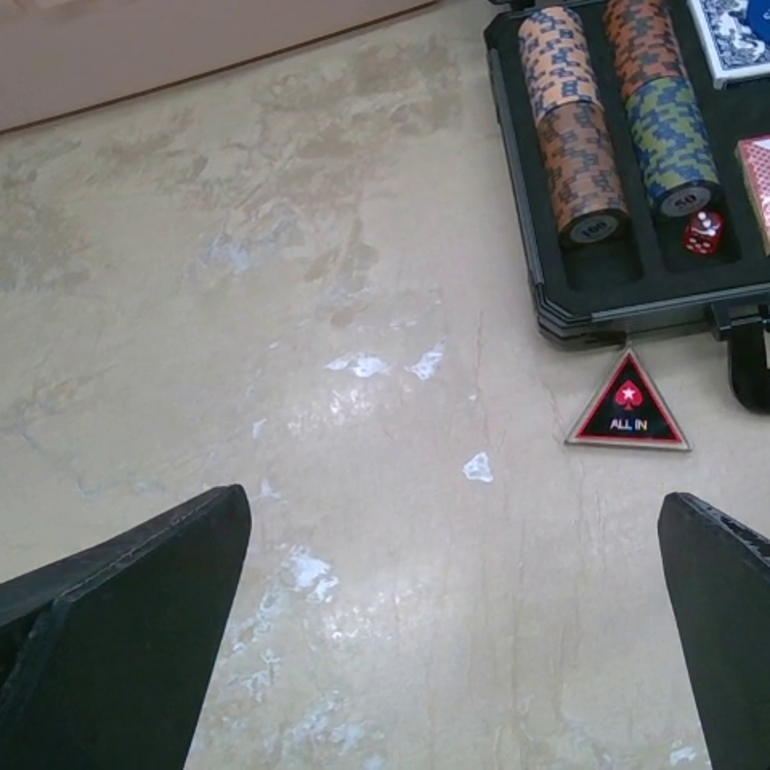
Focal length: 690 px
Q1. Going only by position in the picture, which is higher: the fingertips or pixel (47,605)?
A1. the fingertips

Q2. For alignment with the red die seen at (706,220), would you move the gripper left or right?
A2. right

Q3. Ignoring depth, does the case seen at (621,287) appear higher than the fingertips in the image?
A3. yes

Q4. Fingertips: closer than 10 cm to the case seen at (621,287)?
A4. no

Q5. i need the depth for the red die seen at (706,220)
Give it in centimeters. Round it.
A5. 37

